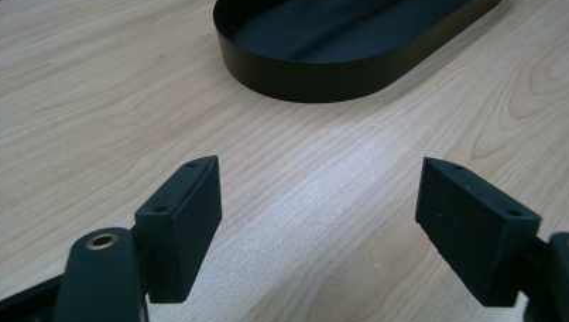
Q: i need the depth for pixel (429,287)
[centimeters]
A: 12.3
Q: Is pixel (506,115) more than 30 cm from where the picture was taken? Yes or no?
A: No.
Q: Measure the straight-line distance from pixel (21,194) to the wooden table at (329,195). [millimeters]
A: 167
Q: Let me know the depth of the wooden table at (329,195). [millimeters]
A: 154
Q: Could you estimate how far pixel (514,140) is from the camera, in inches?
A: 6.6
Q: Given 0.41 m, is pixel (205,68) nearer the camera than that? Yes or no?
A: Yes.
